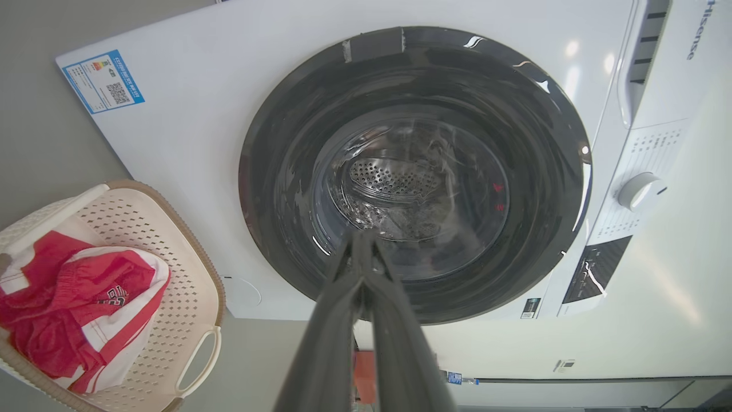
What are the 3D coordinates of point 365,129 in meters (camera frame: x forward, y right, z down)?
(0.401, 0.001, -0.126)

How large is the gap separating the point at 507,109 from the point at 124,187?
0.51 metres

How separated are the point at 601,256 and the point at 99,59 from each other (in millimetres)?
917

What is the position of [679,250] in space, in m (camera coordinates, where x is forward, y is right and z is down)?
(0.647, 0.770, 0.082)

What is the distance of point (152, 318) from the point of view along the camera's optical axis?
19.26 inches

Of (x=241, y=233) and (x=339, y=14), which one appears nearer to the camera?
(x=339, y=14)

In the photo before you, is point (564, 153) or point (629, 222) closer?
point (564, 153)

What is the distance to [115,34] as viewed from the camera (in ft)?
1.17

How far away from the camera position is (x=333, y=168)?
44.5 cm

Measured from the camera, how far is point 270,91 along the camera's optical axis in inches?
14.84

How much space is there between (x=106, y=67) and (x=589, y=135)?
68.8 cm

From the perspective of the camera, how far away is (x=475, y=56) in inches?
12.47

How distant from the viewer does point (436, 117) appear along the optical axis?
37.3 cm

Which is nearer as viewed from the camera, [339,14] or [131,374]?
[339,14]

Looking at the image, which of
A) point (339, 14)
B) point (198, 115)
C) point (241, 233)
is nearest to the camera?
point (339, 14)

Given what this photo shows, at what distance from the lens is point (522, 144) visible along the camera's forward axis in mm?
370

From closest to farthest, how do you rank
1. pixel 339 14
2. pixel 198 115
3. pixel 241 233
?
pixel 339 14 → pixel 198 115 → pixel 241 233

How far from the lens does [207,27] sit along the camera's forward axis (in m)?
0.34

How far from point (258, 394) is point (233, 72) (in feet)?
2.89

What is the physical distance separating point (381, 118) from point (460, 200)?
0.18 metres

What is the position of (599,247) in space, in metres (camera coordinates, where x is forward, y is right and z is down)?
(0.525, 0.448, 0.058)

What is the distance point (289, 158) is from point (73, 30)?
1.183 ft

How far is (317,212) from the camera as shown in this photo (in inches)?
18.77
